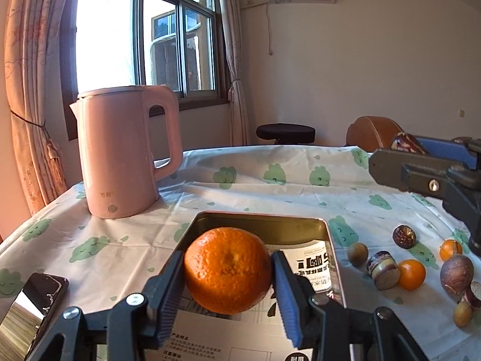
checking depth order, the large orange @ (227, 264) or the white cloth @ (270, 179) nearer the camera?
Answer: The large orange
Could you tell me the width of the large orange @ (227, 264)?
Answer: About 4.2 centimetres
